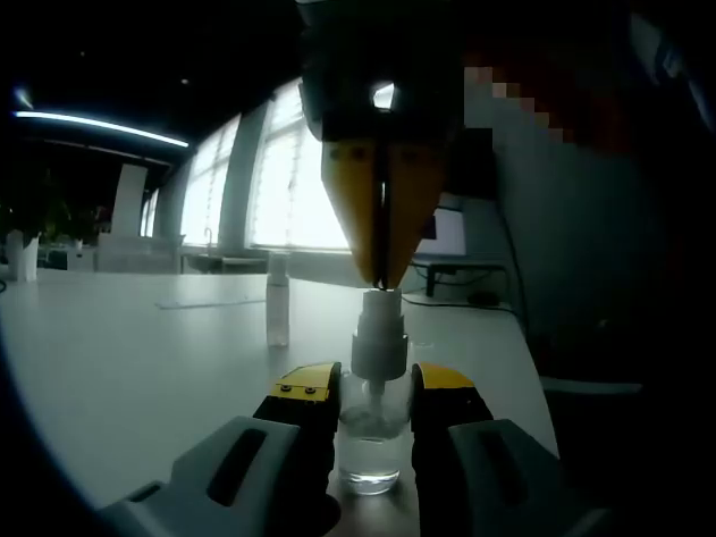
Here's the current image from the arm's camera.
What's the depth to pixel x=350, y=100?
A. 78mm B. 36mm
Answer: A
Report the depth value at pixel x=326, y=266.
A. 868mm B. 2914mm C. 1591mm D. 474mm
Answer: C
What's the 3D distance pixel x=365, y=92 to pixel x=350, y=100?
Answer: 7mm
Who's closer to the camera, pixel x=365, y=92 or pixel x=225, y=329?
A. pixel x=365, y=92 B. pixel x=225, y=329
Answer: A
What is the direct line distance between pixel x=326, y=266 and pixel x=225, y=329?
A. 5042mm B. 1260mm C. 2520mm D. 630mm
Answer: B
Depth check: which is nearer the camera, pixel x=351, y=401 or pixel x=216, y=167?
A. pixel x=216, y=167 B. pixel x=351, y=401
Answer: B
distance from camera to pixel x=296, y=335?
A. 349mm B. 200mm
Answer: A
